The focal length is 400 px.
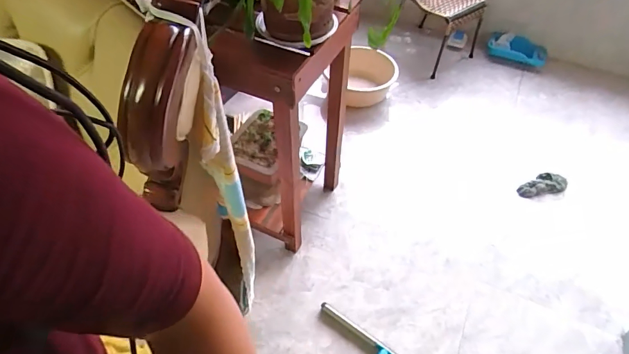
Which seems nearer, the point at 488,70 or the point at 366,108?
the point at 366,108

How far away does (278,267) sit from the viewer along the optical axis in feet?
4.701

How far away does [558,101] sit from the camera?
83.11 inches

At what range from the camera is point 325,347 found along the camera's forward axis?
4.122 ft

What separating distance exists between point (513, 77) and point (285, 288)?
166.6 centimetres

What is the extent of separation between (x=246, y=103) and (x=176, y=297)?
1802 mm

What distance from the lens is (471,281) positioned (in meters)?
1.415

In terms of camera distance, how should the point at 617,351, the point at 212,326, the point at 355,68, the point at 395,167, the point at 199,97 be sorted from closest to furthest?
the point at 212,326
the point at 199,97
the point at 617,351
the point at 395,167
the point at 355,68

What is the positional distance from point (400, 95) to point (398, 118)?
148 millimetres

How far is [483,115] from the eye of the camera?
6.592 feet

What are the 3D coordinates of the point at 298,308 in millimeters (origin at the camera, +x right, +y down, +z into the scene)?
(-54, 439, 1338)

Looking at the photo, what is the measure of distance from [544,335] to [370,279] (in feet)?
1.908

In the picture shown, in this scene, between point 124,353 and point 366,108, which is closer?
point 124,353

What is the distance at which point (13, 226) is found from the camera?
17.3 centimetres

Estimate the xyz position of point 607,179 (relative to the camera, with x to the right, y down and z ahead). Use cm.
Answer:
(139.4, 1.1, 191.3)

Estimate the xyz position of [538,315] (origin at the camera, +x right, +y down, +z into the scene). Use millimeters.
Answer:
(750, 462, 1344)

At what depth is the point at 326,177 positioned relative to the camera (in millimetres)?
1629

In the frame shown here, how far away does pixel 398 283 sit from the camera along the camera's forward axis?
4.542 ft

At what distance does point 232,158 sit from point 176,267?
1.621 ft

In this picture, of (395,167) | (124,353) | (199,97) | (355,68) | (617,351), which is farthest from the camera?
(355,68)

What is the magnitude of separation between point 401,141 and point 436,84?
0.454 metres

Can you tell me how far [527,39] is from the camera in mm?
2428

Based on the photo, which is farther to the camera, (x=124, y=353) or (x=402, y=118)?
(x=402, y=118)
